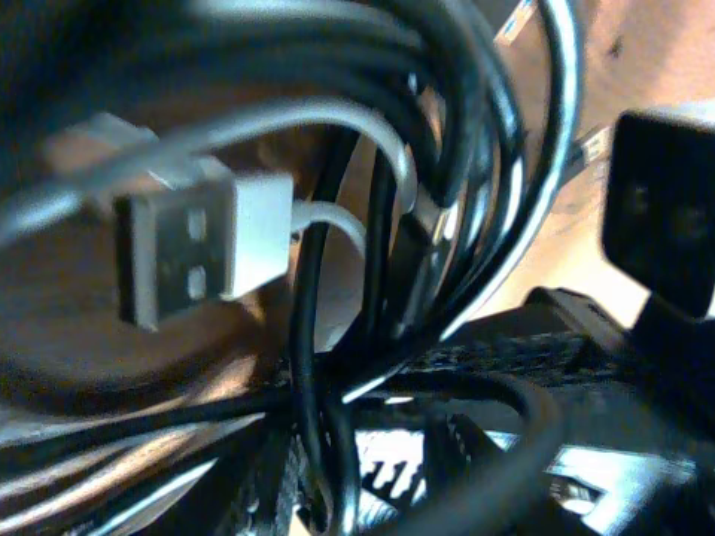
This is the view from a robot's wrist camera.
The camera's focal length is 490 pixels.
- pixel <647, 23>–pixel <535, 358> distance (inches): 6.8
- pixel <621, 48> depth value (inches): 7.7
- closer one (pixel <593, 431>, pixel <647, 23>): pixel <593, 431>
- depth to pixel <513, 386> (inches): 4.2
